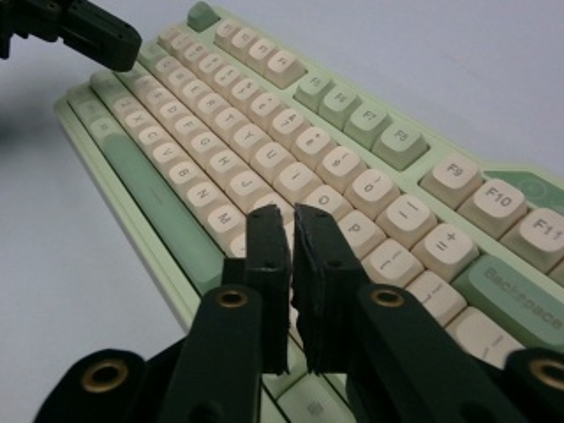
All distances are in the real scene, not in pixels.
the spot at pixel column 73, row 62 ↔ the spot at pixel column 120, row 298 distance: 24.5 centimeters.
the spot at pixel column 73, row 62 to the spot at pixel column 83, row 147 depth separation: 10.0 centimeters.
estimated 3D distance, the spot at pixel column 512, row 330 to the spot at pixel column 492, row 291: 1.3 centimeters.
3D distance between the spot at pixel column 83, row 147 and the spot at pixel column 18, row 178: 6.5 centimeters.
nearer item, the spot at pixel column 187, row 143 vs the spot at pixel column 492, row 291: The spot at pixel column 492, row 291.
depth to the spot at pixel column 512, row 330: 13.1 centimeters.
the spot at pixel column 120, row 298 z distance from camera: 18.6 centimeters.
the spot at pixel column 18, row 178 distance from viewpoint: 24.6 centimeters.
